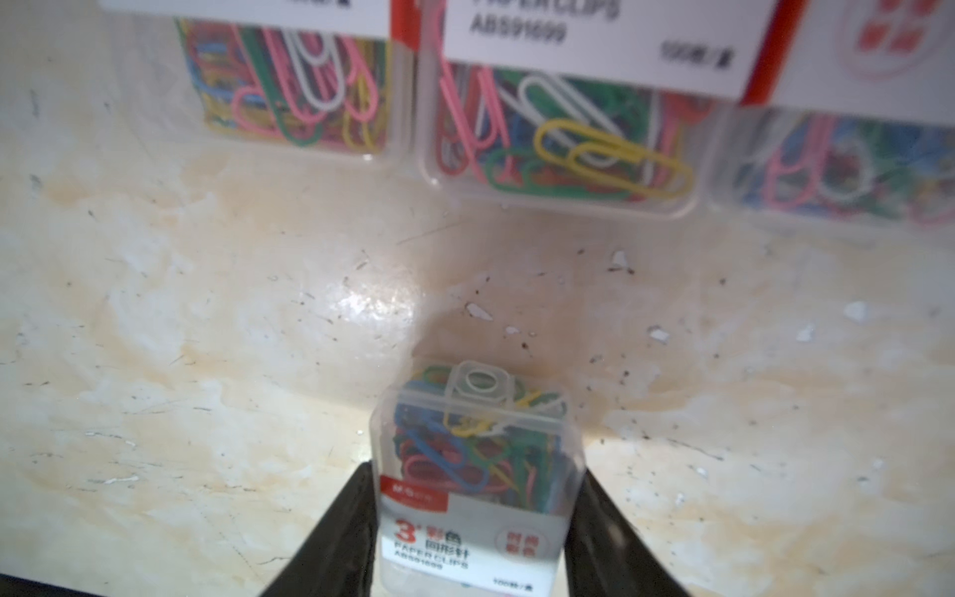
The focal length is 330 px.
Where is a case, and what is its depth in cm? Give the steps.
Location: (475, 440)
Endpoints: (377, 478), (582, 477)
Size in pixels = √((582 - 377)² + (478 - 477)²) = 205 px
Physical size ≈ 4.9 cm
Depth = focal length · physical size / size in pixels = 330 · 4.9 / 205 = 7.9 cm
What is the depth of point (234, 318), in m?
0.105
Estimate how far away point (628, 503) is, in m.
0.117
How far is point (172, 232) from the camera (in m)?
0.096
